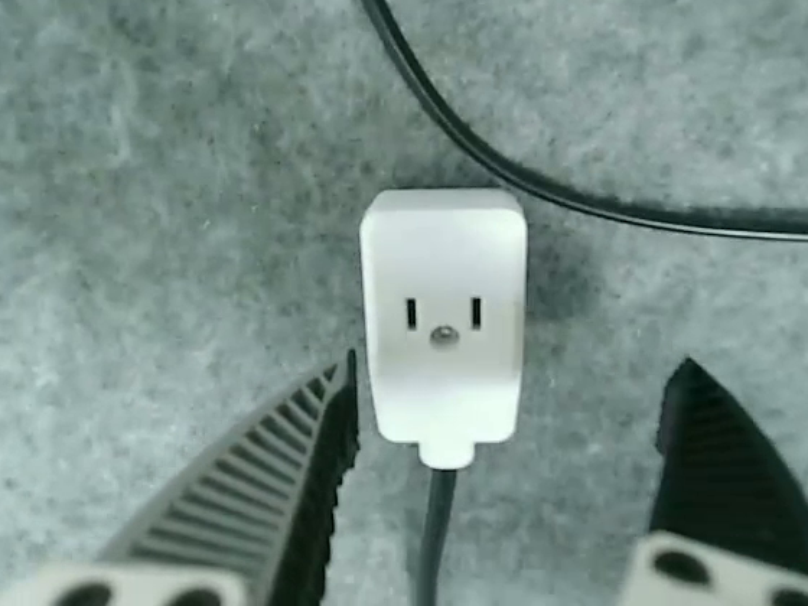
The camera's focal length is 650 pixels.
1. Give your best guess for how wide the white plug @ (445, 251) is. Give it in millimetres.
Probably around 29 mm.
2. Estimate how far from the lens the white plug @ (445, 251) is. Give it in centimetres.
Close to 11.7 cm.
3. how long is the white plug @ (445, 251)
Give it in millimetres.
Approximately 58 mm.
